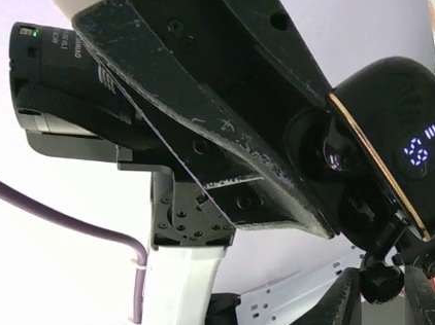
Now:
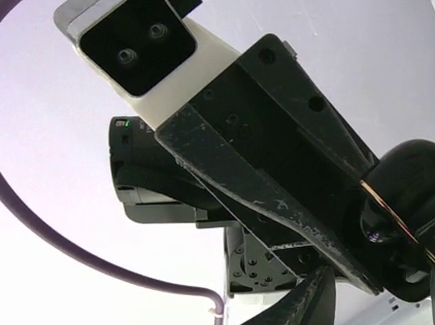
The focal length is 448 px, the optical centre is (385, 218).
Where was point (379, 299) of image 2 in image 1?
[321, 258]
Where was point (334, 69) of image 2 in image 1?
[303, 10]
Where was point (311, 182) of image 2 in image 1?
moved
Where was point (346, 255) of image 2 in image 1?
moved
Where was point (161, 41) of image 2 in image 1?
moved
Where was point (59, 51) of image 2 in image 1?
out of view
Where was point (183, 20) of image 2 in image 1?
out of view
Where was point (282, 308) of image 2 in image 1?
on the gripper
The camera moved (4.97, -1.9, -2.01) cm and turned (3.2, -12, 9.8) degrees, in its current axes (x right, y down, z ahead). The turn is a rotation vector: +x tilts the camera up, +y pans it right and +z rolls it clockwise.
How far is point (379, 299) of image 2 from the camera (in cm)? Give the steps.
In image 1: (321, 258)
Lens distortion: small
Corrected for the turn = (321, 258) rotated by (-3.2, 12, -9.8) degrees = (425, 285)
Shift in x = 425 - 379 = 46 px
Pixels from centre = 425 - 385 = 40 px
Depth = (focal length × move right - pixels from centre × move ahead) / shift = (448 × 4.97 - 40 × (-2.01)) / 46 = (2226.56 - (-80.4)) / 46 = 2306.96 / 46 = 50.2 cm
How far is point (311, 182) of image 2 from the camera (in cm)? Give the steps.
In image 1: it moved, so can't triangulate
Depth by eye ≈ 20.2 cm
